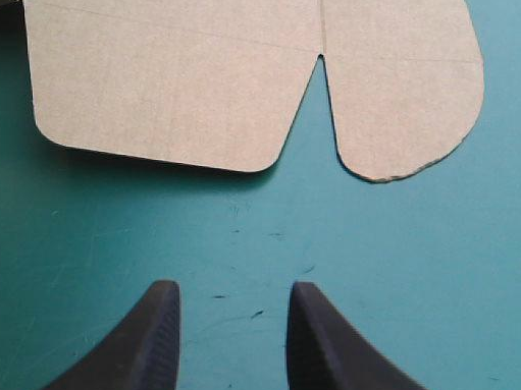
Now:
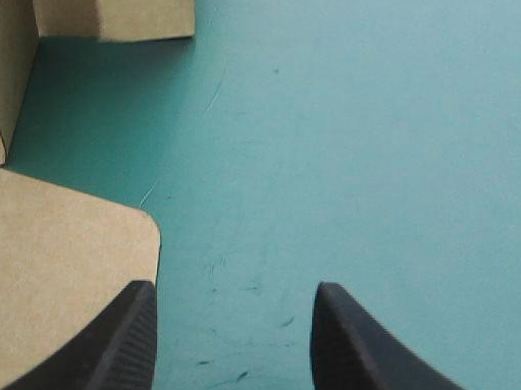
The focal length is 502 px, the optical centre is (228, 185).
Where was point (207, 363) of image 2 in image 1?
[223, 297]
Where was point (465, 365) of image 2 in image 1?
[485, 331]
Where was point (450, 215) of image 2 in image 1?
[478, 192]
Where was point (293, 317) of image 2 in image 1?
[313, 265]
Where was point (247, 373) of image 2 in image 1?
[262, 312]
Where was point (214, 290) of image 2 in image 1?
[237, 231]
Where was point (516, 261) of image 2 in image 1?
out of view
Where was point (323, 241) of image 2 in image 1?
[350, 200]
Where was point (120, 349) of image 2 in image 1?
on the gripper
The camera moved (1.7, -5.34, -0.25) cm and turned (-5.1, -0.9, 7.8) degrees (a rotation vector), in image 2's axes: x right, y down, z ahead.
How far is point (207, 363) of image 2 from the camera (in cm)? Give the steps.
In image 1: (223, 297)
Lens distortion: small
Without the rotation = (223, 297) rotated by (5.1, 0.9, -7.8) degrees = (243, 250)
Parallax in y = 250 - 363 = -113 px
Pixels from centre = 250 - 185 = 65 px
Depth = (focal length * move down - pixels from centre * move ahead) / parallax = (502 * (-5.34) - 65 * (-0.25)) / (-113) = (-2680.68 - (-16.25)) / (-113) = -2664.43 / (-113) = 23.6 cm
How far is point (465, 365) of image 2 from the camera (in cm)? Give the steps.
In image 1: (485, 331)
Lens distortion: small
Without the rotation = (485, 331) rotated by (5.1, 0.9, -7.8) degrees = (504, 249)
Parallax in y = 249 - 365 = -116 px
Pixels from centre = 249 - 185 = 64 px
Depth = (focal length * move down - pixels from centre * move ahead) / parallax = (502 * (-5.34) - 64 * (-0.25)) / (-116) = (-2680.68 - (-16)) / (-116) = -2664.68 / (-116) = 23.0 cm
